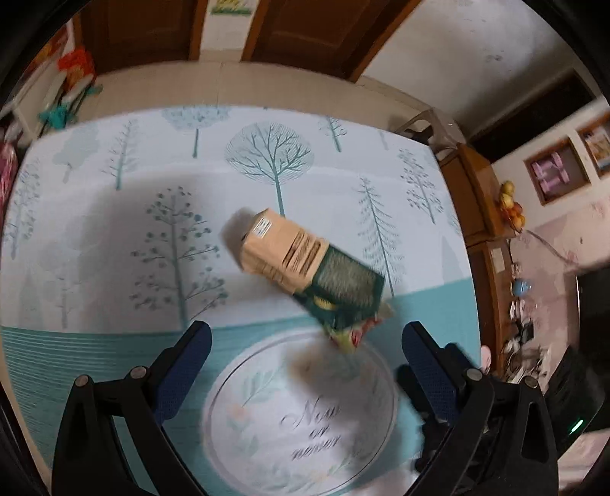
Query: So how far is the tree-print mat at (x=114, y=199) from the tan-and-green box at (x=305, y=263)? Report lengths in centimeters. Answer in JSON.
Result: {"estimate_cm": 19.1}
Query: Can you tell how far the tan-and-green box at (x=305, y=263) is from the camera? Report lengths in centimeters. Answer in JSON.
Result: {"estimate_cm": 16.5}
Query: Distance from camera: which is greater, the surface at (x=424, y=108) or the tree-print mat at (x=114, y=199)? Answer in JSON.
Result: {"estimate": "surface at (x=424, y=108)"}
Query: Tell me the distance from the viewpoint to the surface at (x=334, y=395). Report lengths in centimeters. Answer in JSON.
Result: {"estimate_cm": 19.7}
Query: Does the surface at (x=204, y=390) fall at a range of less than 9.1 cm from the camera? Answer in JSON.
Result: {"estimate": false}
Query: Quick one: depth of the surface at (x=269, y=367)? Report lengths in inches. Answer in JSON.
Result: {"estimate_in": 7.3}
